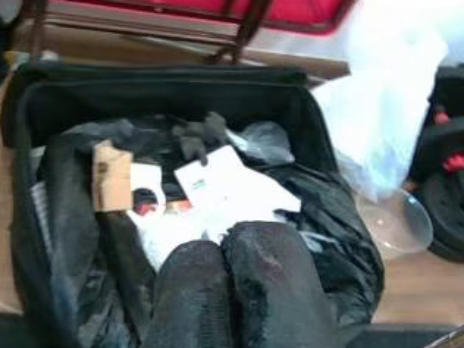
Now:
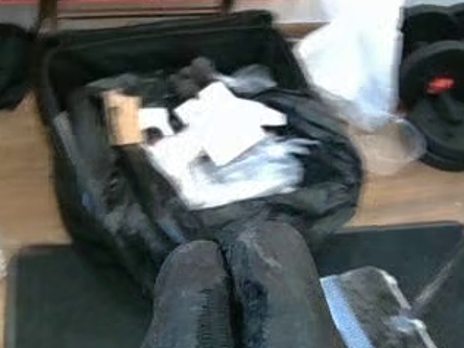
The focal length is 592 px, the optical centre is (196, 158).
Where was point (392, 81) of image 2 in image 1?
[410, 153]
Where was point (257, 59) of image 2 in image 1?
[275, 117]
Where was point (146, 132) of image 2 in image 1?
[135, 194]
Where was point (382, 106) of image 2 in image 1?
[394, 179]
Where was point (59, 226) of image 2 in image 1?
[10, 289]
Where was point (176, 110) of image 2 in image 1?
[175, 173]
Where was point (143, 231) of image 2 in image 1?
[122, 347]
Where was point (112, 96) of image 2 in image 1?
[102, 149]
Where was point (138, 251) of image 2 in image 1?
out of view
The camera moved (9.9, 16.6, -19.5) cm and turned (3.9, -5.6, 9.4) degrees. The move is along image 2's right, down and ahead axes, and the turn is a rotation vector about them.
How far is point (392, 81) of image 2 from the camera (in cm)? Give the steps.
Match in image 1: (410, 153)
Lens distortion: small
With the camera's turn undone = (410, 153) rotated by (-3.9, 5.6, -9.4) degrees = (477, 153)
Parallax in x = 477 - 392 = 85 px
Pixels from centre = 477 - 196 = 281 px
Depth = (focal length × move right - pixels from centre × move ahead) / parallax = (592 × 9.9 - 281 × (-19.5)) / 85 = (5860.8 - (-5479.5)) / 85 = 11340.3 / 85 = 133.4 cm
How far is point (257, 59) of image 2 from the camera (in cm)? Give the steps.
Match in image 1: (275, 117)
Lens distortion: small
With the camera's turn undone = (275, 117) rotated by (-3.9, 5.6, -9.4) degrees = (330, 140)
Parallax in y = 140 - 59 = 81 px
Pixels from centre = 140 - 158 = -18 px
Depth = (focal length × move down - pixels from centre × move ahead) / parallax = (592 × 16.6 - (-18) × (-19.5)) / 81 = (9827.2 - 351) / 81 = 9476.2 / 81 = 117.0 cm
